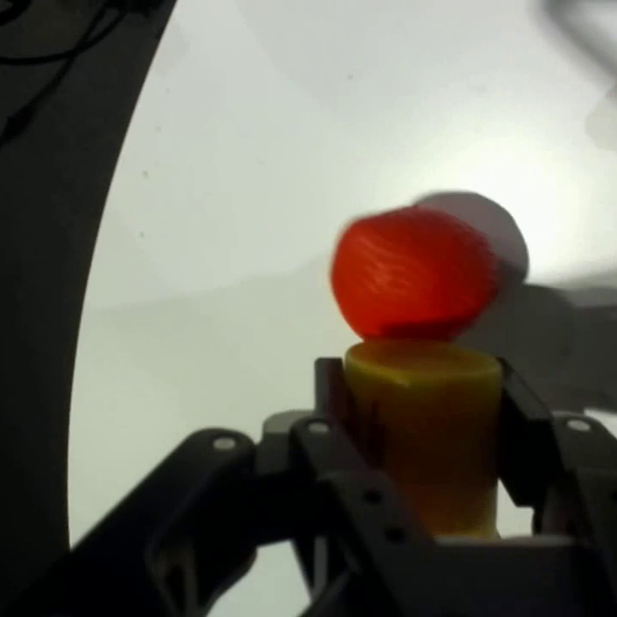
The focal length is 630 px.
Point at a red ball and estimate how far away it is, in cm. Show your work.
Location: (416, 262)
Edge pixels: (331, 271), (495, 274)
Span in the image = sqrt((495 - 331)**2 + (274 - 271)**2) = 164 px
True span ~ 4.5 cm
Depth = focal length * true span / span in the image = 630 * 4.5 / 164 = 17.3 cm
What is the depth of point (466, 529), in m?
0.140
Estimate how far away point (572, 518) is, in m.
0.099
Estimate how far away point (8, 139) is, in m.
1.321
